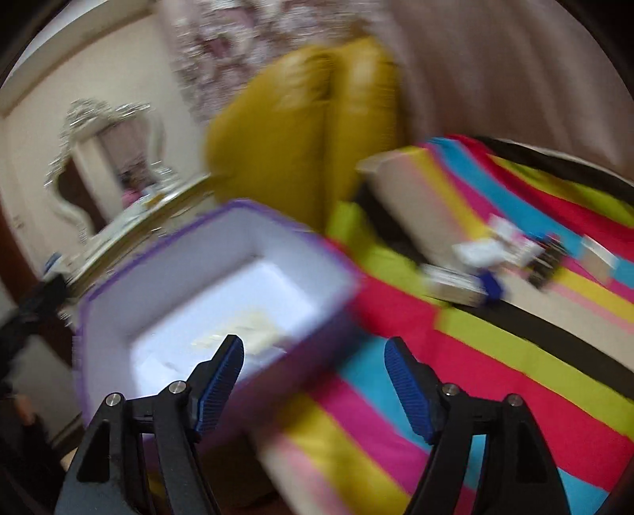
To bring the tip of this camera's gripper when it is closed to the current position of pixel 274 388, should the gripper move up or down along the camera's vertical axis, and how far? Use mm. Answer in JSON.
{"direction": "down", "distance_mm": 74}

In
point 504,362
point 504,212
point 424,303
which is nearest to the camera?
point 504,362

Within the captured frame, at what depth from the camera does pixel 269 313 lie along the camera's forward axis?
31.7cm

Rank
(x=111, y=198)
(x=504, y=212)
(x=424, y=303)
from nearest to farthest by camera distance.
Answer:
(x=424, y=303)
(x=504, y=212)
(x=111, y=198)

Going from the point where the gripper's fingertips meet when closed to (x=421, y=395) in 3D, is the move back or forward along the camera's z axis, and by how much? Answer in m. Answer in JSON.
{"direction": "back", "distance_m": 0.059}

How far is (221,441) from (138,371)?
174 mm

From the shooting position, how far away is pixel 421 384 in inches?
2.97

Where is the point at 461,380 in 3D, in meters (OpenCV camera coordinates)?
(0.143, 0.105, 0.192)

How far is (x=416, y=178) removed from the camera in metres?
0.290

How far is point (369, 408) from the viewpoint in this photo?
208mm

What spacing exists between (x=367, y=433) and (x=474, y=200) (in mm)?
349

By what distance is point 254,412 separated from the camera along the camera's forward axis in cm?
21.5

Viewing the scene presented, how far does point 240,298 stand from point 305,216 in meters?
0.166

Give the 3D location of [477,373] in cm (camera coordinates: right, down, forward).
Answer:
(16.1, 10.0, 18.9)

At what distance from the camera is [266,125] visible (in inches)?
14.41

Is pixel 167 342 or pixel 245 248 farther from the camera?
pixel 245 248

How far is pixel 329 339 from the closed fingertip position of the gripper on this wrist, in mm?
107

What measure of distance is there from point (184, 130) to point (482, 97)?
1.418m

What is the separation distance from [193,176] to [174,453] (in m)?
1.446

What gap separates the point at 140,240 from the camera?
0.804 meters

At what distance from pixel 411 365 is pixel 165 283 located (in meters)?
0.348

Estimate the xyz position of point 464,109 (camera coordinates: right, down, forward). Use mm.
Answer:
(274, -299, 309)

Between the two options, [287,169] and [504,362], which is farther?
[287,169]

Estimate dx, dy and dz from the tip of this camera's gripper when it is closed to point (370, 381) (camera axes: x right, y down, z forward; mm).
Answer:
(57, 76, 102)

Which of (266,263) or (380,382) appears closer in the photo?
(380,382)

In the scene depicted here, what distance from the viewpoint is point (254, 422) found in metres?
0.228

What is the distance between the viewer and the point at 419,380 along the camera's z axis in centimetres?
7.8
